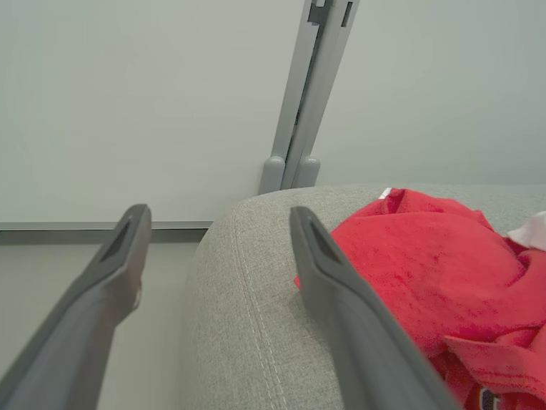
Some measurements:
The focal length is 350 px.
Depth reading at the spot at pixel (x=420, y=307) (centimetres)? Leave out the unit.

20.9

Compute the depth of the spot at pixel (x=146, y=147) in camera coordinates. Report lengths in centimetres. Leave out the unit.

56.4

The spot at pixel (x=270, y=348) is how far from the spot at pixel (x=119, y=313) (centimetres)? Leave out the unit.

18.1

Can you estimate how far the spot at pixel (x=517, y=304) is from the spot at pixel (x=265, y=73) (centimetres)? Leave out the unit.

45.6

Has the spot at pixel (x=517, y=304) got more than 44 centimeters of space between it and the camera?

nope

